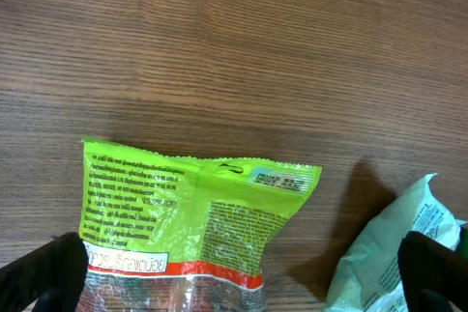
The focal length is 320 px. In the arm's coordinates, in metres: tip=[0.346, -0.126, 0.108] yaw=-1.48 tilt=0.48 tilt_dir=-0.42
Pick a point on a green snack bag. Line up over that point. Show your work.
Green snack bag: at (184, 215)
Spot straight below the gripper: (204, 190)
Offset right in the picture: about -0.011 m
Offset up in the picture: about -0.014 m
Picture right, in the arm's axes = (cos(yaw), sin(yaw)) = (cos(-1.48), sin(-1.48)) = (0.091, -0.996)
Picture up, in the arm's axes = (-sin(yaw), cos(yaw)) = (0.996, 0.091)
Move = offset right * picture right + offset up * picture up = -0.011 * (0.091, -0.996) + (-0.014) * (0.996, 0.091) = (-0.015, 0.010) m
Goal = tip + move = (0.346, -0.126) + (-0.015, 0.010) = (0.331, -0.116) m
Length of the move = sqrt((-0.015)^2 + 0.010^2) = 0.018 m
Lined up to begin with (within 0.02 m)? 0.018 < 0.02, so yes
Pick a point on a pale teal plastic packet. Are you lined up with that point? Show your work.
Pale teal plastic packet: at (366, 286)
Spot straight below the gripper: (204, 190)
Offset right in the picture: about 0.112 m
Offset up in the picture: about -0.071 m
Picture right, in the arm's axes = (cos(yaw), sin(yaw)) = (cos(-1.48), sin(-1.48)) = (0.091, -0.996)
Picture up, in the arm's axes = (-sin(yaw), cos(yaw)) = (0.996, 0.091)
Move = offset right * picture right + offset up * picture up = 0.112 * (0.091, -0.996) + (-0.071) * (0.996, 0.091) = (-0.061, -0.118) m
Goal = tip + move = (0.346, -0.126) + (-0.061, -0.118) = (0.285, -0.244) m
Length of the move = sqrt((-0.061)^2 + (-0.118)^2) = 0.133 m
Lined up (within 0.02 m)? 0.133 >= 0.02, so no
